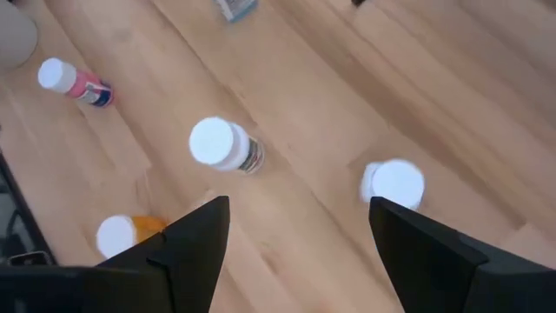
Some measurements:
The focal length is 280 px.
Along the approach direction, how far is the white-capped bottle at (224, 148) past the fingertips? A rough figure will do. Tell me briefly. About 14 cm along the axis.
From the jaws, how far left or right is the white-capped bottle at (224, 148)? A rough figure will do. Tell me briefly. Estimate: 6 cm left.
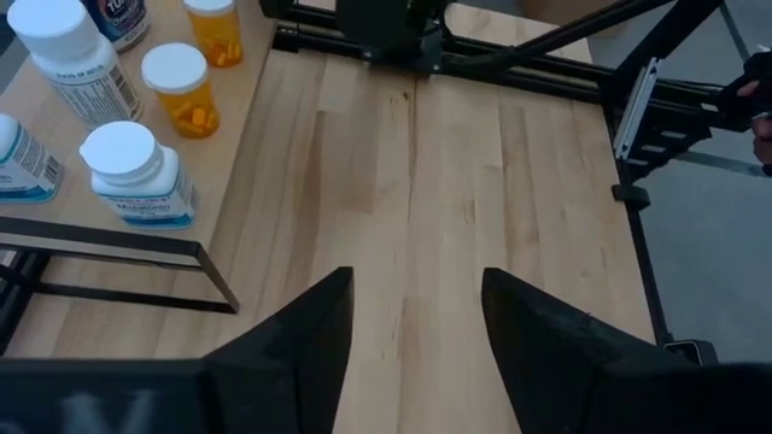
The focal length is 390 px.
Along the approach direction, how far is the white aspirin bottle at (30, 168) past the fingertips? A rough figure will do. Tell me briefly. About 16 cm along the axis.
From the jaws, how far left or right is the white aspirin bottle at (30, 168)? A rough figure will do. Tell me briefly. Estimate: 26 cm left.
